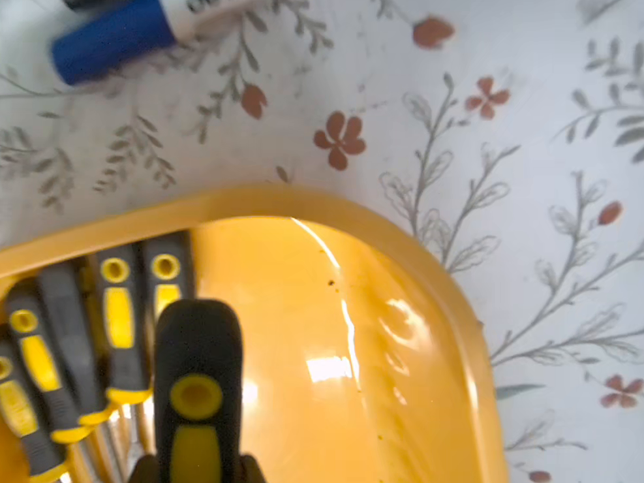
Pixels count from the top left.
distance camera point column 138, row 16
0.118 m

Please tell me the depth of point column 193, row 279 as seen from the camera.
0.144 m

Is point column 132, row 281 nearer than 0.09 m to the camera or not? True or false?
false

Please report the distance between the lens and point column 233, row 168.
0.150 m

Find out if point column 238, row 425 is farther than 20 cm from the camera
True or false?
false

